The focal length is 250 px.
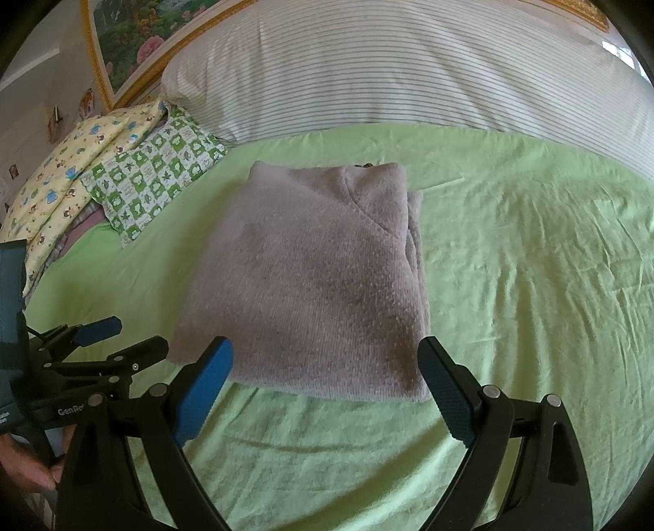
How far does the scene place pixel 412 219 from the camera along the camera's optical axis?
235 millimetres

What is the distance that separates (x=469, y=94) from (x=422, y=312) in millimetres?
441

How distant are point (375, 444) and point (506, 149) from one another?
48.9cm

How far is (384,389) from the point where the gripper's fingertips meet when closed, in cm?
5.6

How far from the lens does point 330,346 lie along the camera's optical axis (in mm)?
167

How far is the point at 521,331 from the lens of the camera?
0.555 feet

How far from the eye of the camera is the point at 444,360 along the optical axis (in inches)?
3.56

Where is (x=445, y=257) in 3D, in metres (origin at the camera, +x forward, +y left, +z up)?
(0.241, -0.126, 0.018)

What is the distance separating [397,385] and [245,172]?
1.621 feet

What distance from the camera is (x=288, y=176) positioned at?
1.050 ft

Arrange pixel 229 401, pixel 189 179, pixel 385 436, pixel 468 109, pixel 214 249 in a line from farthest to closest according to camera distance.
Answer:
pixel 189 179, pixel 468 109, pixel 214 249, pixel 229 401, pixel 385 436

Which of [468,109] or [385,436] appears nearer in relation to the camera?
[385,436]

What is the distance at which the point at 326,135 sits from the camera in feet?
1.536

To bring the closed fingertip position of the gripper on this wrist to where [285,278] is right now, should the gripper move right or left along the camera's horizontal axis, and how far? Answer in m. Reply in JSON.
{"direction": "left", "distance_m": 0.033}

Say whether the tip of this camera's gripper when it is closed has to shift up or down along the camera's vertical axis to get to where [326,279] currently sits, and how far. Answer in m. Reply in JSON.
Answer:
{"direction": "up", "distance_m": 0.032}

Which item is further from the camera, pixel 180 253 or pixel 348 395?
pixel 180 253

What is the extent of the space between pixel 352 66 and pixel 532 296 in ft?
1.517

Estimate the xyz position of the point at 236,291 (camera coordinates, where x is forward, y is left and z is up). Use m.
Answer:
(0.204, 0.074, -0.015)

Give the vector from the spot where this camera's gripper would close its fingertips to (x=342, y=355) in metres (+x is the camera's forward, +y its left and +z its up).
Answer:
(0.032, -0.011, -0.018)

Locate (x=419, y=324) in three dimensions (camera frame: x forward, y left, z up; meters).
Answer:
(0.154, -0.063, -0.033)

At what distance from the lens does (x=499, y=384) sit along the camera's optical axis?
0.150 m

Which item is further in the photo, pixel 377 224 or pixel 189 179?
pixel 189 179

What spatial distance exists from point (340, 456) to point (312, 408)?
4.4 cm

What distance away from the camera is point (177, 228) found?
0.429m

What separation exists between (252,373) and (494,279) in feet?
0.784

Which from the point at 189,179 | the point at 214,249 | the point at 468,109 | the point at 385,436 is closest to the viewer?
the point at 385,436

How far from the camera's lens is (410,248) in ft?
0.659
